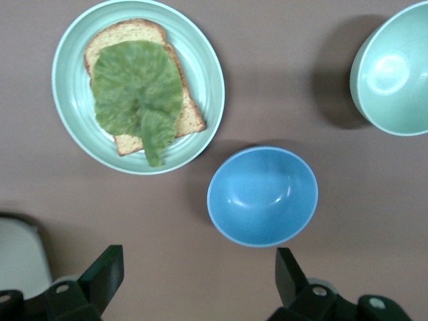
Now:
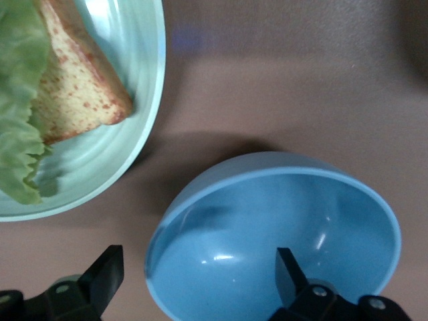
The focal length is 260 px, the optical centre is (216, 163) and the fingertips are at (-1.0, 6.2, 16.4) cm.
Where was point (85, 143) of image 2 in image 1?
[180, 142]
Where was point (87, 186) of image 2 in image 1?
[180, 160]
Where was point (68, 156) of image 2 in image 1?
[171, 148]
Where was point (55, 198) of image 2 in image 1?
[163, 166]
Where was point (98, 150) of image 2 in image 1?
[186, 145]
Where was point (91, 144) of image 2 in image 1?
[183, 143]
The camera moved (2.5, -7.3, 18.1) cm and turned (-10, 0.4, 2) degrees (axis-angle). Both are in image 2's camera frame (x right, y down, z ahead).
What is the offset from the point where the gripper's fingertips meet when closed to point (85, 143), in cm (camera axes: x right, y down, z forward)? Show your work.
Match in image 1: (180, 142)
Lens distortion: small
With the camera's turn undone = (180, 142) rotated by (10, -0.4, -2) degrees = (176, 97)
Disparity in x = 176 - 85 = 91 px
Pixels from centre = 176 - 216 = -40 px
Depth = (focal length × move right - pixels from centre × move ahead) / disparity = (260 × 2.5 - (-40) × 18.1) / 91 = (650 - (-724)) / 91 = 1374 / 91 = 15.1 cm
Right of the camera = (x - centre x) × depth / focal length = (85 - 216) × 15.1 / 260 = -7.6 cm
Down from the camera = (y - centre y) × depth / focal length = (143 - 163) × 15.1 / 260 = -1.2 cm
Offset = (right, down, depth) - fingertips = (-7.6, -1.2, 15.1) - (-1.0, 6.2, 16.4) = (-6.6, -7.4, -1.3) cm
Is that point where the fingertips would close? no
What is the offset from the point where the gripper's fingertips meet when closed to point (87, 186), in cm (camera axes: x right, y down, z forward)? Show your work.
Match in image 1: (180, 160)
Lens distortion: small
With the camera's turn undone = (180, 160) rotated by (10, -0.4, -2) degrees = (177, 115)
Disparity in x = 177 - 87 = 90 px
Pixels from centre = 177 - 216 = -39 px
Depth = (focal length × move right - pixels from centre × move ahead) / disparity = (260 × 2.5 - (-39) × 18.1) / 90 = (650 - (-705.9)) / 90 = 1355.9 / 90 = 15.1 cm
Right of the camera = (x - centre x) × depth / focal length = (87 - 216) × 15.1 / 260 = -7.5 cm
Down from the camera = (y - centre y) × depth / focal length = (186 - 163) × 15.1 / 260 = 1.3 cm
Offset = (right, down, depth) - fingertips = (-7.5, 1.3, 15.1) - (-1.0, 6.2, 16.4) = (-6.5, -4.9, -1.3) cm
Is that point where the fingertips would close? no
